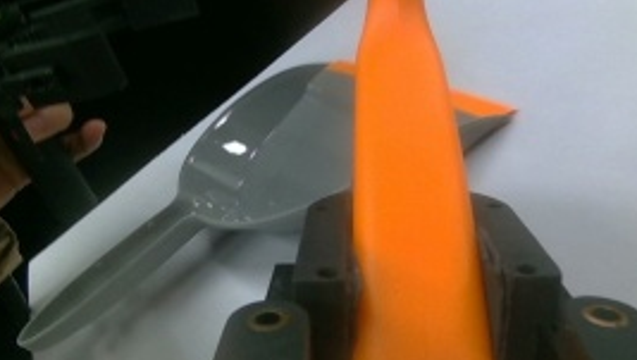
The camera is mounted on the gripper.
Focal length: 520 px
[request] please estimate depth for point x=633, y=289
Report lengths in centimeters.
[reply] Looks like 15.5 cm.
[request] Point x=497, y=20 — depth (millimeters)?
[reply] 321 mm or so.
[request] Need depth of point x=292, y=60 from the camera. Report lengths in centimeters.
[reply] Close to 45.1 cm.
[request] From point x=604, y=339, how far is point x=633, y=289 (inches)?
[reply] 4.5 in
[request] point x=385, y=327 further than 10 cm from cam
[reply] No
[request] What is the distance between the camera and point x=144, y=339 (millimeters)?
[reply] Somewhere near 277 mm.
